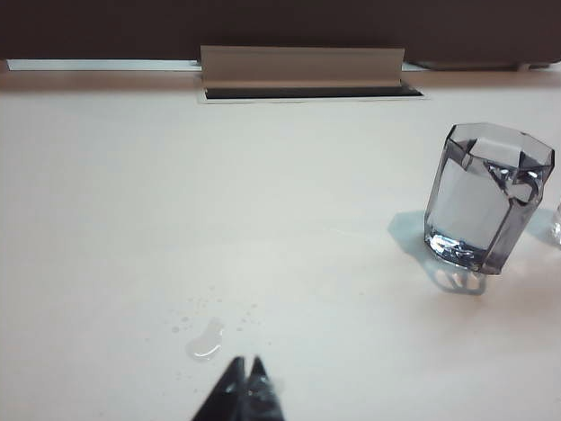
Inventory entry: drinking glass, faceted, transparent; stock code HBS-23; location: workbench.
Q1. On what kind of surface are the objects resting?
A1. They are resting on a smooth, white tabletop.

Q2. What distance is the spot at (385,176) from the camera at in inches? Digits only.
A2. 18.7

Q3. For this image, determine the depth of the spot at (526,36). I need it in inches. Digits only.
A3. 33.3

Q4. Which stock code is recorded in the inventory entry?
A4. HBS-23

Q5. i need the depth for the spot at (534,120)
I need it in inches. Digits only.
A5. 25.9

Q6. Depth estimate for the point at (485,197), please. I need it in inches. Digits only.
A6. 11.6

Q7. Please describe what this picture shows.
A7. The picture shows a faceted, transparent glass containing clear liquid on a white surface, with a small spill of droplets, dark gripper tips at the bottom edge, and part of another clear object at the right edge.

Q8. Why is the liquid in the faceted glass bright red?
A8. The liquid in the glass is not red; it is clear.

